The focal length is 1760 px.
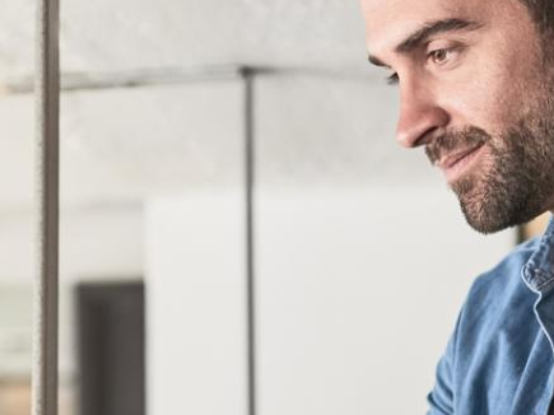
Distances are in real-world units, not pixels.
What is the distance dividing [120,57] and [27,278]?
484cm

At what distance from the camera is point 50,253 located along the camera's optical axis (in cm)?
133

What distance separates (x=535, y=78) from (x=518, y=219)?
116 millimetres

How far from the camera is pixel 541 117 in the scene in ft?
4.75

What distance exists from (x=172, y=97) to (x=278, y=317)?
1.11 metres

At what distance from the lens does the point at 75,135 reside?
3.17 metres

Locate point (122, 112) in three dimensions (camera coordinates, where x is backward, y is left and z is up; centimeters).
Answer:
(-296, 26, 16)

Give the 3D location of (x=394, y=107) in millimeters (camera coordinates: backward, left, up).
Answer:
(-2943, -193, 165)

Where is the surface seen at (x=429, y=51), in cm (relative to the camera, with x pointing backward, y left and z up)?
(-145, -12, 13)

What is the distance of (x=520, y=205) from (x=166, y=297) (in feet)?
8.51

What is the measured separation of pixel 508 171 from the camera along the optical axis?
4.74ft

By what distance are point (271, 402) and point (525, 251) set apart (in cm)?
234

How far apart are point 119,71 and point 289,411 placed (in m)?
1.35

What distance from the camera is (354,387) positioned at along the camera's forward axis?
12.5ft

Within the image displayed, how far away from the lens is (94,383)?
708cm

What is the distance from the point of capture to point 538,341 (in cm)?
151

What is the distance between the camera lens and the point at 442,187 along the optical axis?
12.3 feet

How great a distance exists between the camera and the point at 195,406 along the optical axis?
12.9 feet
